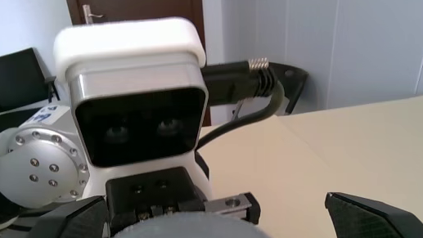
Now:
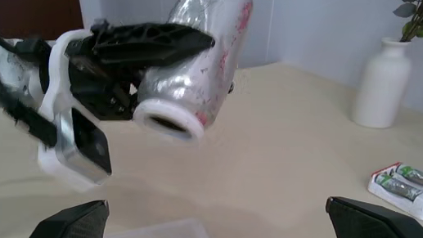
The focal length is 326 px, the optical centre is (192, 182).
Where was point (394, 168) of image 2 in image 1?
out of view
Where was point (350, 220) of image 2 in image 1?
on the gripper
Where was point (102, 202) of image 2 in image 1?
on the gripper
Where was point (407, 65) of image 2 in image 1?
out of view
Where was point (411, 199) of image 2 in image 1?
out of view
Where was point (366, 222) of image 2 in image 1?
on the gripper
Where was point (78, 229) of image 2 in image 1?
on the gripper
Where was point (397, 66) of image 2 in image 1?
out of view
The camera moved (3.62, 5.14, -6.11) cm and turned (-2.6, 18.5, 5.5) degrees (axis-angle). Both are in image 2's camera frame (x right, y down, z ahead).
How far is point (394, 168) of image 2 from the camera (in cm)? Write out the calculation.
In image 1: out of view, so can't triangulate
Depth by eye ≈ 41.4 cm
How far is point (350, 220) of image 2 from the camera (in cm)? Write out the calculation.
In image 1: it moves with the camera, so can't triangulate
Depth by eye ≈ 8.8 cm
